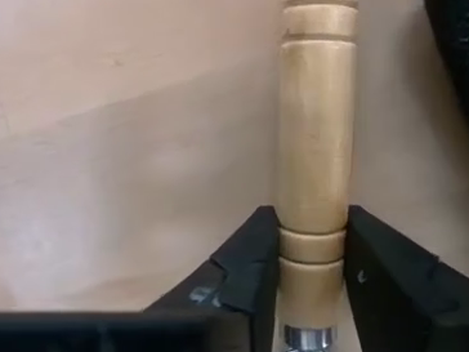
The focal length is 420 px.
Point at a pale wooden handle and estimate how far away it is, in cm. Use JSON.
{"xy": [316, 87], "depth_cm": 8.8}
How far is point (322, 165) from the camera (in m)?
0.091
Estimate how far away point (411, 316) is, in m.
0.060
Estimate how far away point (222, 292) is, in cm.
6.4
